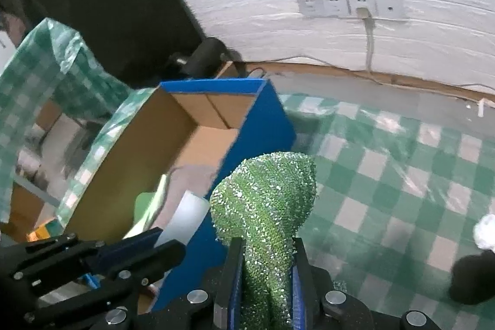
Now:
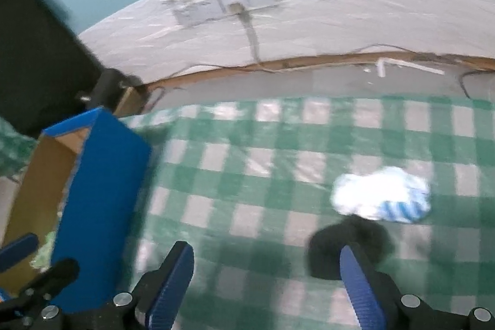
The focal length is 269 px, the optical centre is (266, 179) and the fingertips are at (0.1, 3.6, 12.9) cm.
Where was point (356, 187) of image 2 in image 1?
out of view
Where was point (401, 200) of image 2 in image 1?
out of view
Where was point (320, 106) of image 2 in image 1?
[473, 144]
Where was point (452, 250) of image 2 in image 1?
out of view
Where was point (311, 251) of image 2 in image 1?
[453, 276]
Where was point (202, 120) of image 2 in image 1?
[362, 124]
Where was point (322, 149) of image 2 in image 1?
[469, 185]
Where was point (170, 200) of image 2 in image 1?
[323, 198]
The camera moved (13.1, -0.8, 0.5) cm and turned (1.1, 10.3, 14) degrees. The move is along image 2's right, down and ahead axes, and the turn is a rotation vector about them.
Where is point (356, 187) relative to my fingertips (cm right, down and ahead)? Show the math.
Match in image 1: out of view, so can't triangulate
Depth by eye ≈ 23.3 cm
Right of the camera ≈ 8.2 cm
Down from the camera ≈ 0.7 cm
From the fingertips = (right, down, depth) - fingertips = (8.2, 0.7, 23.3) - (0.1, 3.6, 12.9) = (8.1, -2.9, 10.4) cm
Is that point where the fingertips would close? no
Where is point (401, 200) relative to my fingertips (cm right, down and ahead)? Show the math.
Match in image 1: out of view, so can't triangulate
Depth by eye ≈ 20.7 cm
Right of the camera ≈ 11.6 cm
Down from the camera ≈ 1.8 cm
From the fingertips = (right, down, depth) - fingertips = (11.6, 1.8, 20.7) - (0.1, 3.6, 12.9) = (11.5, -1.8, 7.8) cm
Is that point where the fingertips would close? no
